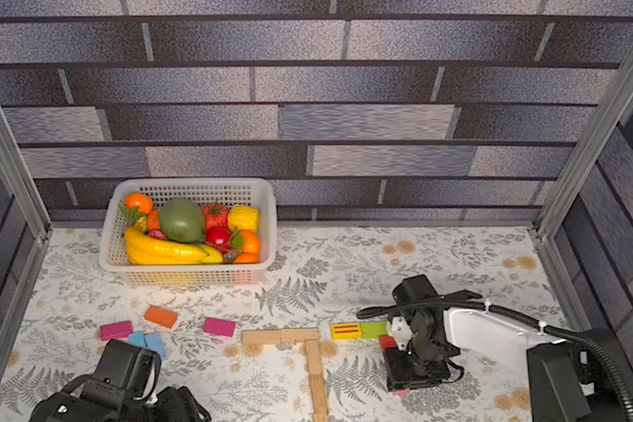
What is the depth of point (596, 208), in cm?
110.1
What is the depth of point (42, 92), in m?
1.02
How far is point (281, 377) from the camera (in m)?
0.99
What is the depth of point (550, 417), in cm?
53.1
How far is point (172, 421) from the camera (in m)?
0.69
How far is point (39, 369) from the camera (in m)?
1.00
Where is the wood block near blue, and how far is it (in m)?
(315, 362), 1.002 m
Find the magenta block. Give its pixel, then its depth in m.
(210, 326), 1.049 m
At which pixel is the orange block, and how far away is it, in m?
(162, 317), 1.073 m
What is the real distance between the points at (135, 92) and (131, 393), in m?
0.64
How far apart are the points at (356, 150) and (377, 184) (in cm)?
11.3
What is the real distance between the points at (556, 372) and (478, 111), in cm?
69.7
